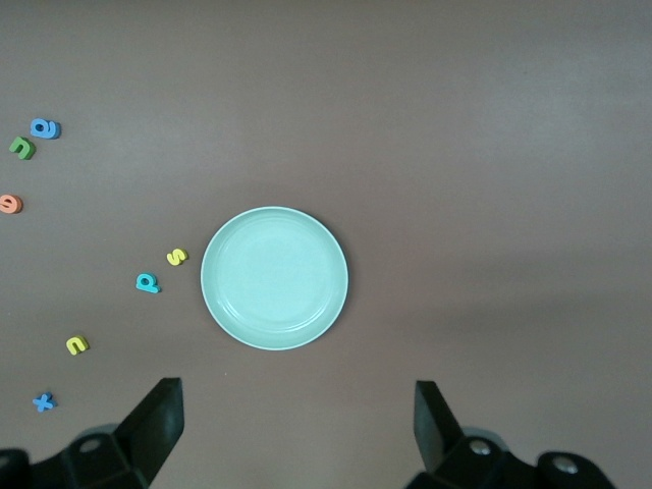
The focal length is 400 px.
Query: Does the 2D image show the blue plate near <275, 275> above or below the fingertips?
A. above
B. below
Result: A. above
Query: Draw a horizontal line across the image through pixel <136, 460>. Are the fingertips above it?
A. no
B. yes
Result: B. yes
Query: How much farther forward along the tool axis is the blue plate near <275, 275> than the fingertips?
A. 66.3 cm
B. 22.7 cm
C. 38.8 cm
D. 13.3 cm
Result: C. 38.8 cm
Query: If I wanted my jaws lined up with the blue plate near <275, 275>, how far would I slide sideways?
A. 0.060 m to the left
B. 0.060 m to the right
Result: A. 0.060 m to the left
